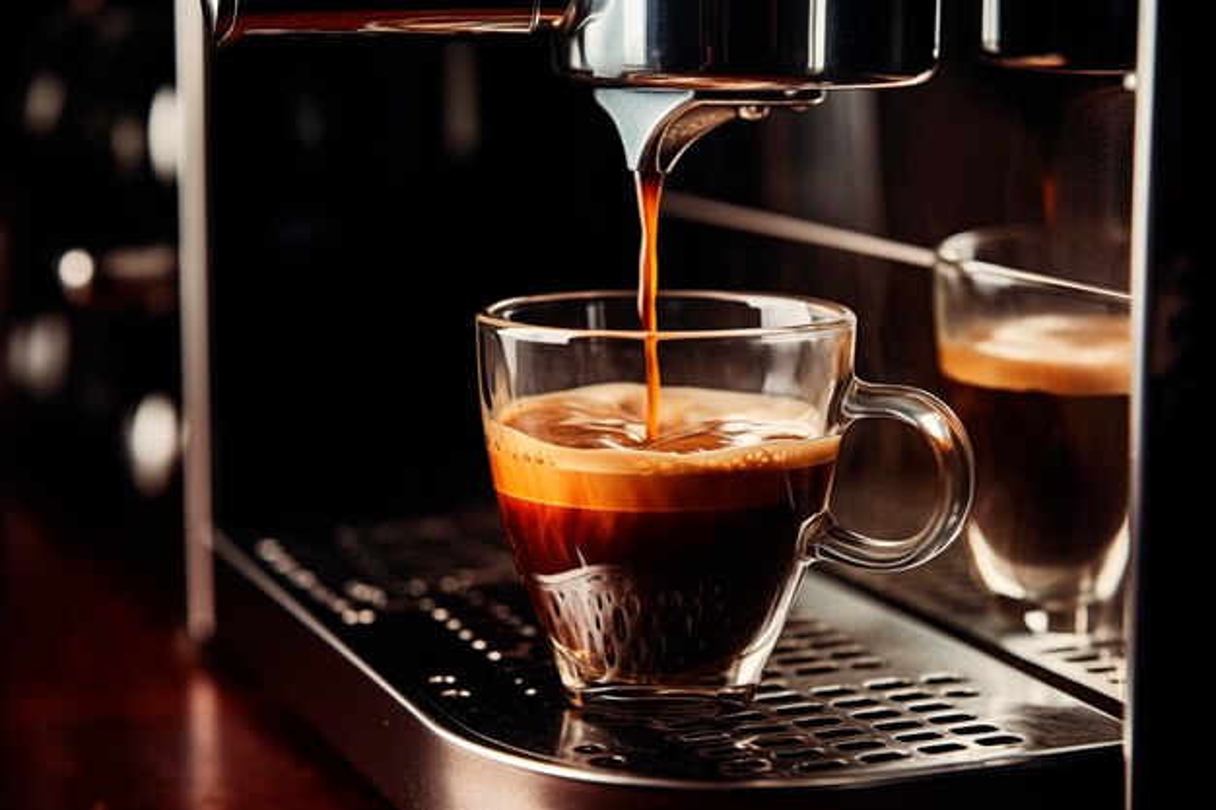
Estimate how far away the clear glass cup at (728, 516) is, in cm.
60.9
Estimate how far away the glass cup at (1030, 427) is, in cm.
64.7
